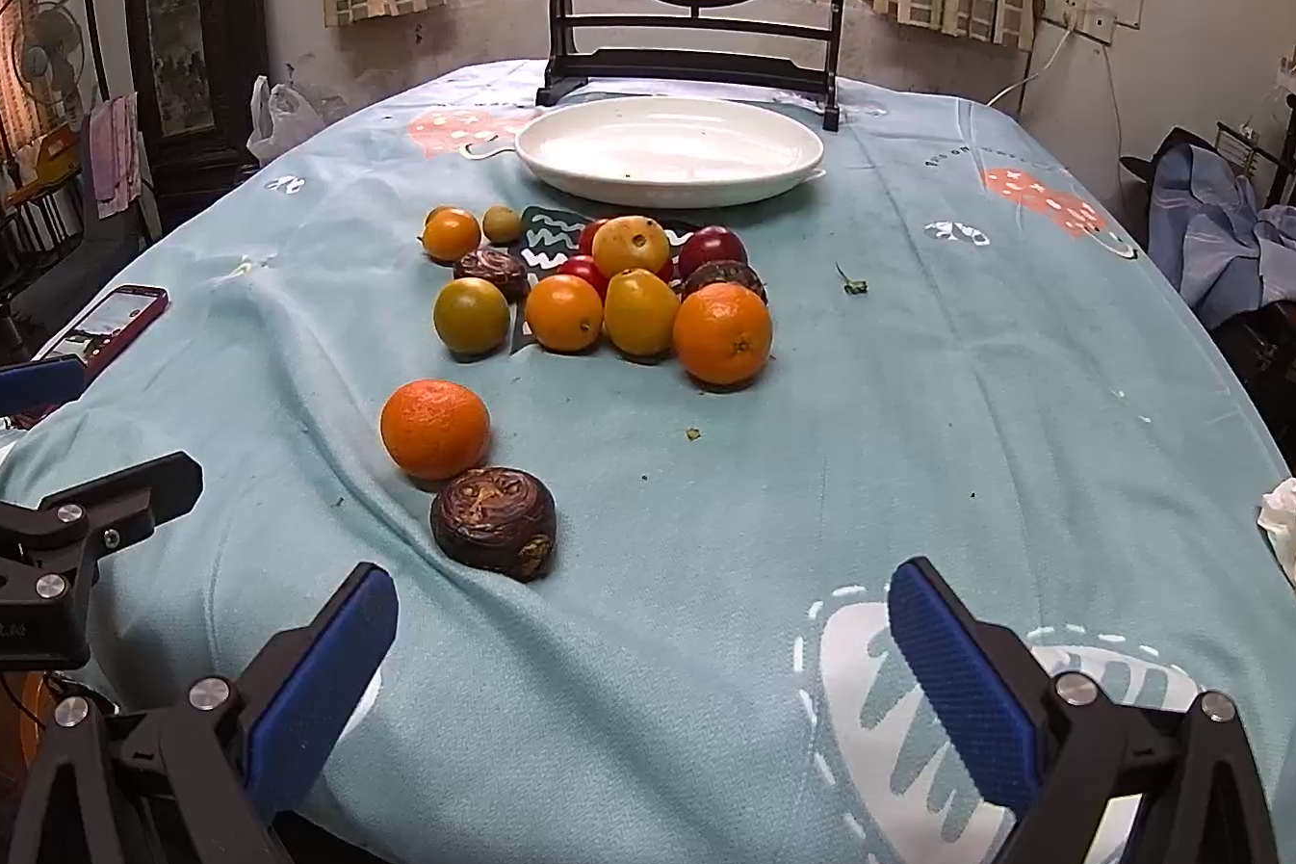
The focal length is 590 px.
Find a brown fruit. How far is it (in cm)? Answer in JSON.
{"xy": [493, 523], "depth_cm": 18.5}
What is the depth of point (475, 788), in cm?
13.2
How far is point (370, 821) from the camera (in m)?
0.123
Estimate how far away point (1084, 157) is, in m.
1.040
